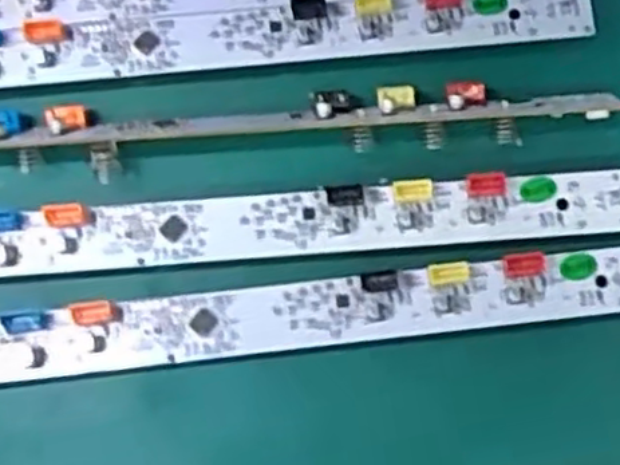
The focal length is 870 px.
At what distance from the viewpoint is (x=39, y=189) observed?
322mm

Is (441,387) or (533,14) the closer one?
(533,14)

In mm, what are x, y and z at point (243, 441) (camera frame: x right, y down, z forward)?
(-22, 71, 315)

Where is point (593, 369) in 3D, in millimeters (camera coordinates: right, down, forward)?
(111, 53, 339)

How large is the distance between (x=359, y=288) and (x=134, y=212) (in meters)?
0.081

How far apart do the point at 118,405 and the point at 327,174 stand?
10.4 cm

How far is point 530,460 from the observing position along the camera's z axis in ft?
1.099

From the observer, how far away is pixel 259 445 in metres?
0.317

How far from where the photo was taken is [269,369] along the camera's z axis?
0.327 m

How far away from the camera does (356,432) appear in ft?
1.082

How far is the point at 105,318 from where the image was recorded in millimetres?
299

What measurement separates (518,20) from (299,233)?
0.109 metres

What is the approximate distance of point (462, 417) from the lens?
0.339 m

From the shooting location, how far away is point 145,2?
315 mm

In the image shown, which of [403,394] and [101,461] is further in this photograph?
[403,394]

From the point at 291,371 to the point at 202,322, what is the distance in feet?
0.159

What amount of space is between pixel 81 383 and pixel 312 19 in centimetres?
14.7

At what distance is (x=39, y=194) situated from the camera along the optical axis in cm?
32.2

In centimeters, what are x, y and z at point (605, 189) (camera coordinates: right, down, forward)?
(10.1, -1.4, 29.0)

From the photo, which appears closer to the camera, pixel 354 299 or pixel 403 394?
pixel 354 299

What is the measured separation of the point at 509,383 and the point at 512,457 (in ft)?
0.088
